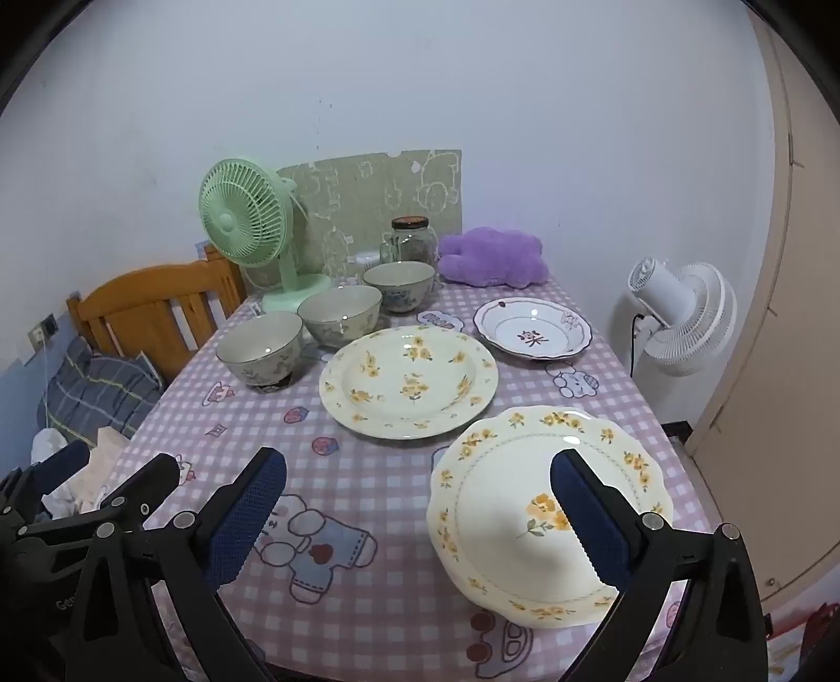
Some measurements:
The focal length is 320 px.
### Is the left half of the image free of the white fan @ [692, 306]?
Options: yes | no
yes

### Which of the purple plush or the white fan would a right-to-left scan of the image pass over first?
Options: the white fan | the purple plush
the white fan

